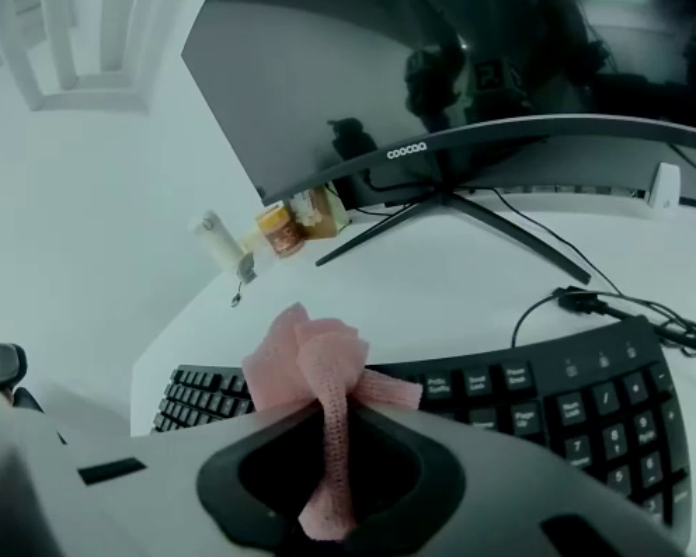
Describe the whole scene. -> A gripper holds a crumpled pink cloth above a black keyboard on a white desk. Behind it is a large curved monitor on a black stand, with cables to the right and a few small containers to the left. A plain pale wall fills the left side of the view.
What's the depth of the pink cloth at column 306, row 355 in this frame? -> about 101 millimeters
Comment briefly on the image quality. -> Slightly soft, with a cool greenish tint
In this picture, how far from the camera is the spot at column 310, row 340? -> about 109 millimeters
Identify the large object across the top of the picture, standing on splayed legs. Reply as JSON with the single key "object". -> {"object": "monitor"}
